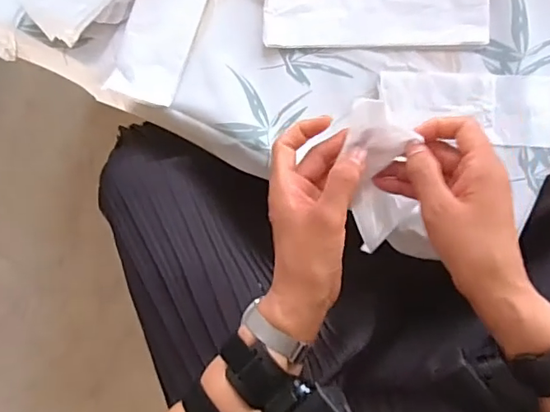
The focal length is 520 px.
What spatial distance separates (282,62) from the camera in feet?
2.03

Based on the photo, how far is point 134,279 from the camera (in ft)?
1.98

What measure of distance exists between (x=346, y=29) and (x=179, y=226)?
30.9 cm

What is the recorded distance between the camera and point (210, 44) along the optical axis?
2.064 ft

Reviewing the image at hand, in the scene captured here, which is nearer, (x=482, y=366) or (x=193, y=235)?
(x=482, y=366)

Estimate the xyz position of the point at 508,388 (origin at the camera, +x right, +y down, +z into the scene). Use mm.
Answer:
(151, 116, 354)

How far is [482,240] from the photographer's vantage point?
0.36 meters

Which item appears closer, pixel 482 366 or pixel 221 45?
pixel 482 366

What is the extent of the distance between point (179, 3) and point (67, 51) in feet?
0.53

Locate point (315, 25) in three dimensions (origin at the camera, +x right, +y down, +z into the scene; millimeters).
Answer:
(49, -221, 614)

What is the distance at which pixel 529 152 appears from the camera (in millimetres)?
578

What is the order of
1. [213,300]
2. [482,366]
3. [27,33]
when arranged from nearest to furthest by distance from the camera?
[482,366] → [213,300] → [27,33]

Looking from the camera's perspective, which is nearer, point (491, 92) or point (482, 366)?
point (482, 366)

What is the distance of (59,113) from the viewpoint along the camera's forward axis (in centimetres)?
115.6

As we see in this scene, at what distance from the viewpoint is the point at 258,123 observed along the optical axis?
62.3 cm

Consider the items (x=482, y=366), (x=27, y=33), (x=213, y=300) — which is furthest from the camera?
(x=27, y=33)

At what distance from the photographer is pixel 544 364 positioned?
34.0 cm

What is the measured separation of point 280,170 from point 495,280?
0.18 meters

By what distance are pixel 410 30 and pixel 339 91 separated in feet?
0.36

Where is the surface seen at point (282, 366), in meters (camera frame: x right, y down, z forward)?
(0.005, 0.115, 0.392)

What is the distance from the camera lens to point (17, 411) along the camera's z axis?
3.698ft

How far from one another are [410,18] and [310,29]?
11.8 centimetres

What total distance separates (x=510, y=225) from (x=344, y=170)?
0.12 m
